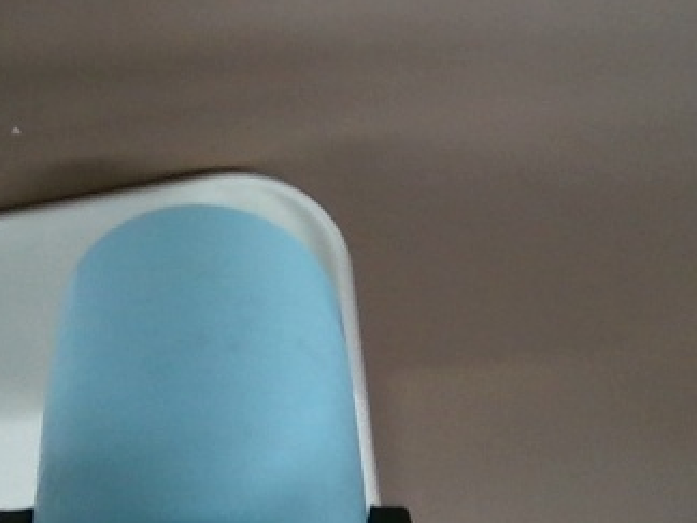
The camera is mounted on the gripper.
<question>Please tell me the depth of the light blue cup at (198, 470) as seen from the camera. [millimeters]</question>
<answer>134 mm</answer>
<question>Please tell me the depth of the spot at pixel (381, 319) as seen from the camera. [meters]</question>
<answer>0.279 m</answer>
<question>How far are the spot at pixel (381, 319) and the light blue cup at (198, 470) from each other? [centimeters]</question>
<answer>15.0 cm</answer>
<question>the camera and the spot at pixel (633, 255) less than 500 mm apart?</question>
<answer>Yes</answer>
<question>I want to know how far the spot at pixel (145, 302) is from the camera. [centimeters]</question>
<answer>16.8 cm</answer>
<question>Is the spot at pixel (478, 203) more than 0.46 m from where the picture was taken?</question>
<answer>No</answer>
